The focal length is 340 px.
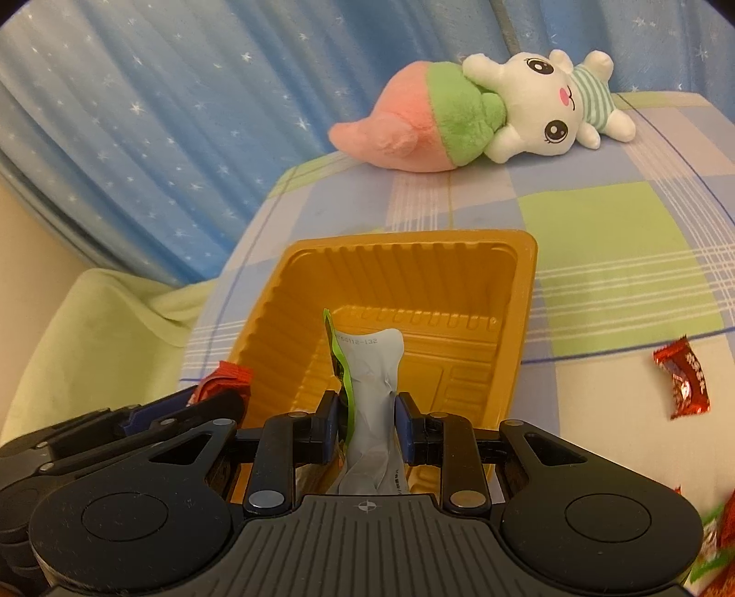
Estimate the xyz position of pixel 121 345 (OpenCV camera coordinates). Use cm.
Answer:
(-84.7, 9.4, 96.6)

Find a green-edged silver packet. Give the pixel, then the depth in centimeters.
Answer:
[375,391], 13.6 centimeters

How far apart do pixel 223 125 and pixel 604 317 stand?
736 mm

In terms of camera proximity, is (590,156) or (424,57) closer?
(590,156)

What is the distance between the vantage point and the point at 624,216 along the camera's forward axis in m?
0.23

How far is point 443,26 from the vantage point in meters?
0.35

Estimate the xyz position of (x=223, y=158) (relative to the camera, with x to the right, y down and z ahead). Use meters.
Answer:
(-0.328, -0.365, 0.679)

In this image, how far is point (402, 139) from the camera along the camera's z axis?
0.30m

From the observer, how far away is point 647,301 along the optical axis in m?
0.19

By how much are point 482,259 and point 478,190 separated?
0.528 feet

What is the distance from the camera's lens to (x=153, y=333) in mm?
1068

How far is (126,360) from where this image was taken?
3.211ft

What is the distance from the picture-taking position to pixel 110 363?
0.93 meters

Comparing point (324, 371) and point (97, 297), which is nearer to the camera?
point (324, 371)

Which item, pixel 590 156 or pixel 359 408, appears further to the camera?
pixel 590 156

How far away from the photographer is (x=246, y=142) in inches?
24.99

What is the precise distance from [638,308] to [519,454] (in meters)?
0.20

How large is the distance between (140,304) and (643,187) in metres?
1.32
